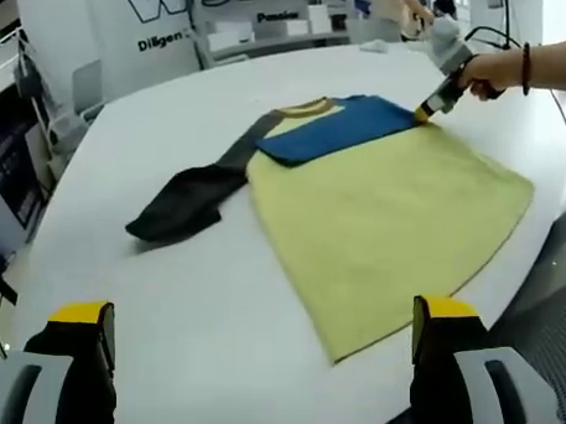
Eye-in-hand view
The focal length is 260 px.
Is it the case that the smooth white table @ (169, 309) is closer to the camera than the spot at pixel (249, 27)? Yes
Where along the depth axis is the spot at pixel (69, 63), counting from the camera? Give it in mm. 1416 mm
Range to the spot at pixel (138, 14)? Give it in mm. 1665 mm
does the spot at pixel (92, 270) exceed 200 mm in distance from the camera Yes
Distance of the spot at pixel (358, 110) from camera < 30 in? Yes
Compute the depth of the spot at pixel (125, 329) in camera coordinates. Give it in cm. 19.0 cm
